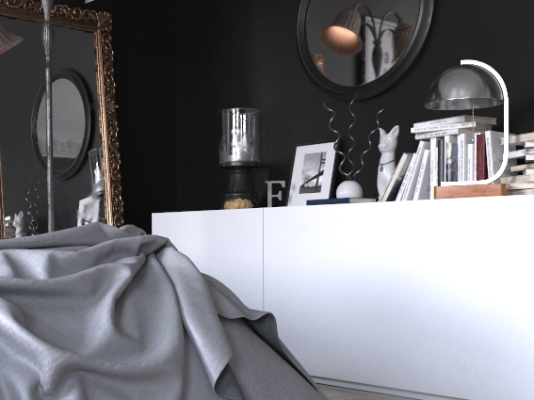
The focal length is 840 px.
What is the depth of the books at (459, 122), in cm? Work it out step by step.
Edges: (412, 126), (496, 119)
Physical size: about 40.2 cm
Apparent size = sqrt((496 - 412)^2 + (126 - 119)^2) = 84 px
Depth = focal length * physical size / apparent size = 840 * 40.2 / 84 = 402.0 cm
